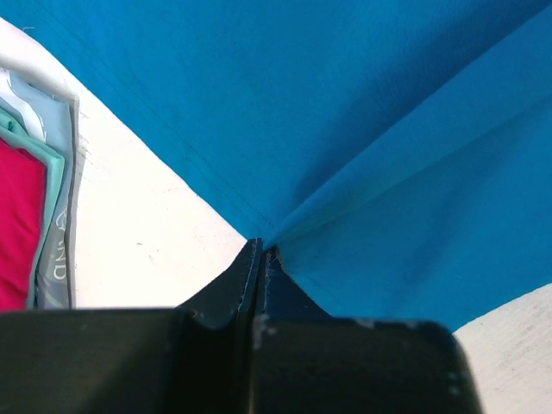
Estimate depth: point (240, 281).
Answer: 9.7cm, roughly.
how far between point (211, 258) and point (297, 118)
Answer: Best guess: 10.7cm.
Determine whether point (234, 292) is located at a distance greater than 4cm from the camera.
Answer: Yes
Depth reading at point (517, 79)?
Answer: Depth: 12.6cm.
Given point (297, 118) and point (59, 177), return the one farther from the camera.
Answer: Point (59, 177), it's more distant.
